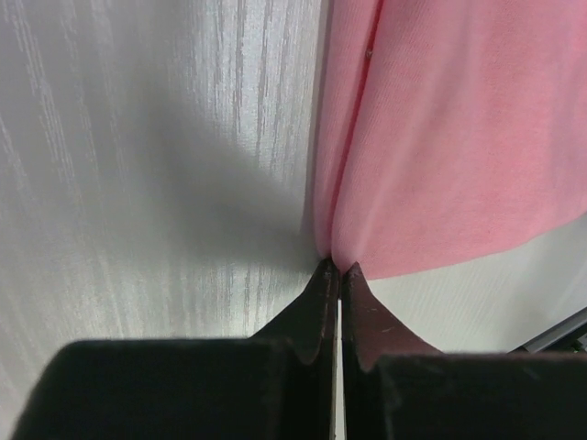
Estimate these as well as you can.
**distance the pink cloth at pixel (492, 119) and the spot at (316, 368)**
I get 130 mm.

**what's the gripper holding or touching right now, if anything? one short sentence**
It's pinching the corner of a pink cloth.

**How much extra depth does the spot at (351, 269) have over the spot at (111, 69)?**
By about 51 mm.

**Which lies at the greater depth: the spot at (499, 419) or the spot at (243, 178)?**
Probably the spot at (243, 178).

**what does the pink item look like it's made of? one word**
Fabric

**distance from camera to the pink cloth at pixel (492, 119)?**
Estimated at 138 mm.

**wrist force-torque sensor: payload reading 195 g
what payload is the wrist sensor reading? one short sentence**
The wrist sensor reads a payload of 195 g.

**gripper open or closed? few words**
Closed, or nearly so

